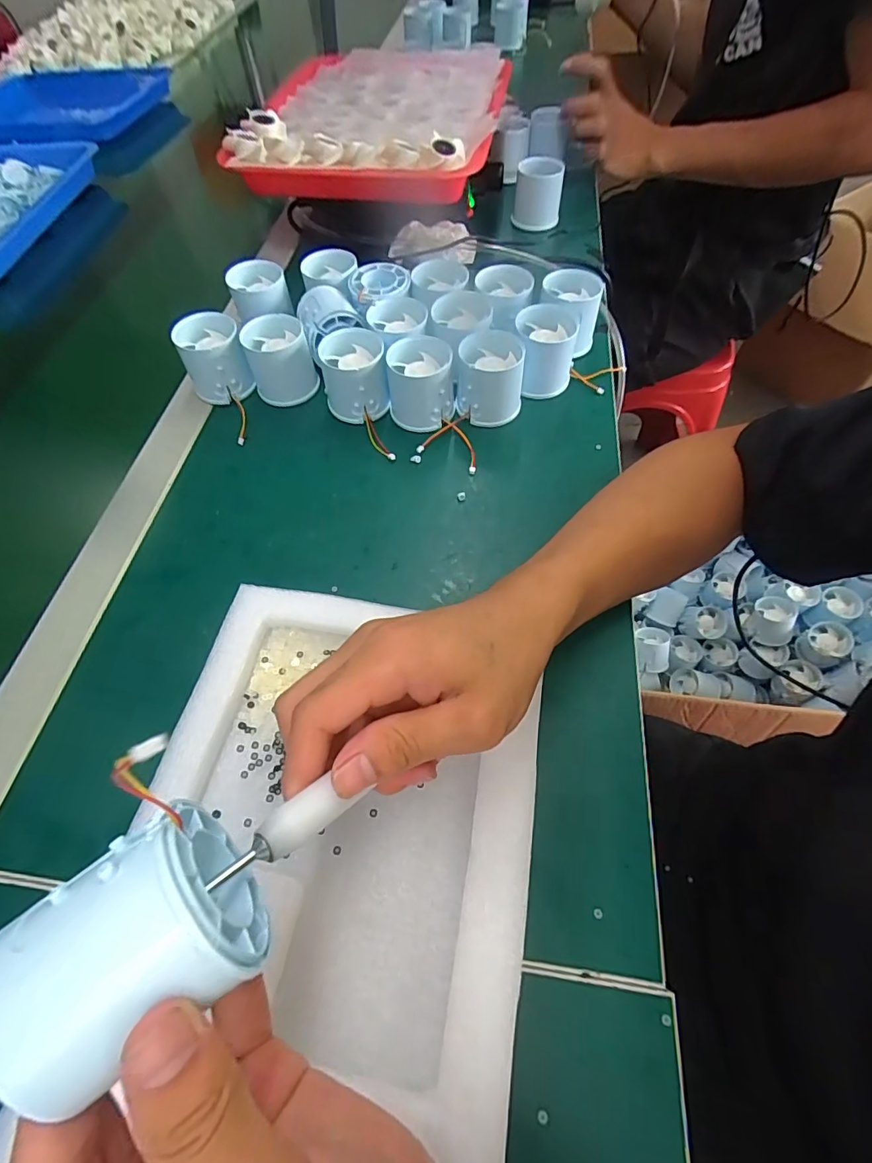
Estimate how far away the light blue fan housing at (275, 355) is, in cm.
41.8
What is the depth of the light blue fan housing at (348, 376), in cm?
40.3
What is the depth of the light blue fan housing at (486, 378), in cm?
39.4
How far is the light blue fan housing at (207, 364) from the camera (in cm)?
42.0
